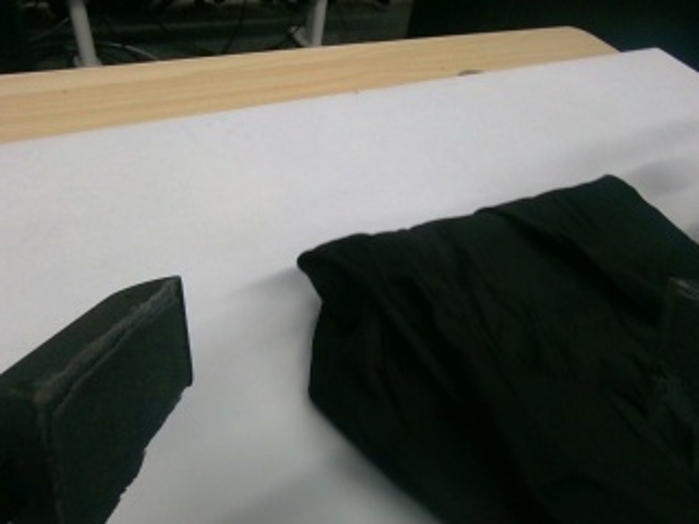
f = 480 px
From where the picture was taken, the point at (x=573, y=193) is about 258 mm away.
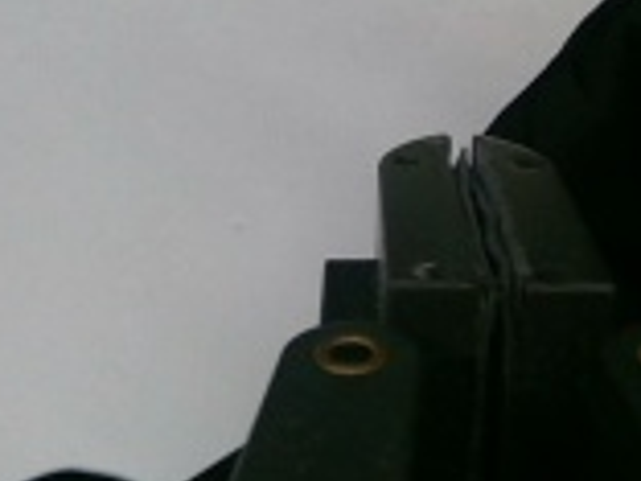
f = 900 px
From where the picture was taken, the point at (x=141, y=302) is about 164 mm away.
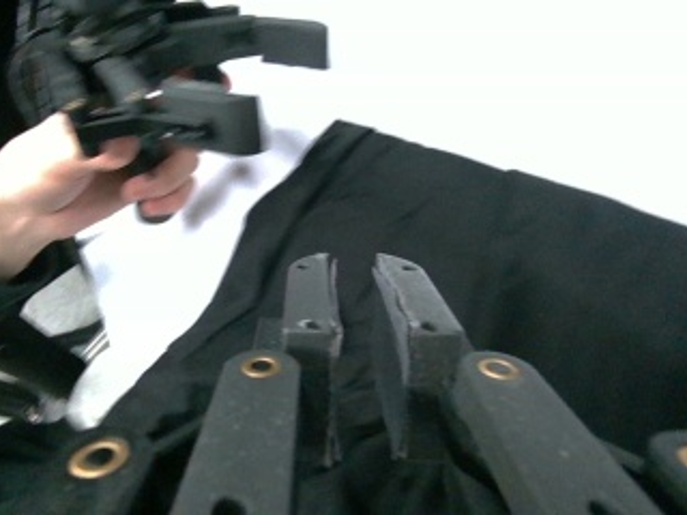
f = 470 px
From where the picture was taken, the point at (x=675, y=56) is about 201 mm away.
